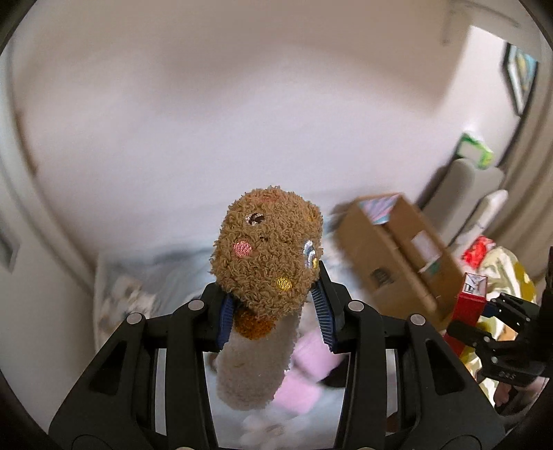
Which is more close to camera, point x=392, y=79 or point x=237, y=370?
Point x=237, y=370.
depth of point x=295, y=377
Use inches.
10.6 inches.
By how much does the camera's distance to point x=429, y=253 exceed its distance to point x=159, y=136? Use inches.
7.2 inches.
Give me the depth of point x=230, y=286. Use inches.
3.3 inches.
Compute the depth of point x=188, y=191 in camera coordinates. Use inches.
10.7 inches.
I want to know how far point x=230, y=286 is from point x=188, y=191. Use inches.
8.9 inches.
